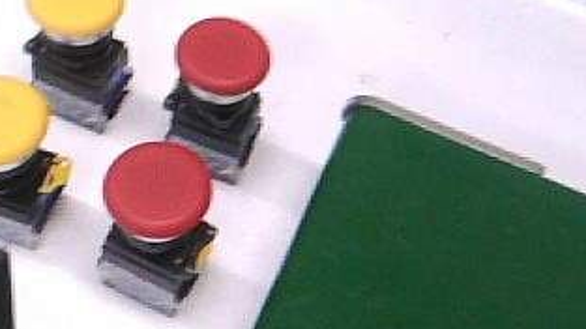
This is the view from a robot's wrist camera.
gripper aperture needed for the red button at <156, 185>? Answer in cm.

About 3.7 centimetres across.

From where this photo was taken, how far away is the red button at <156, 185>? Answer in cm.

32.1 centimetres or so.

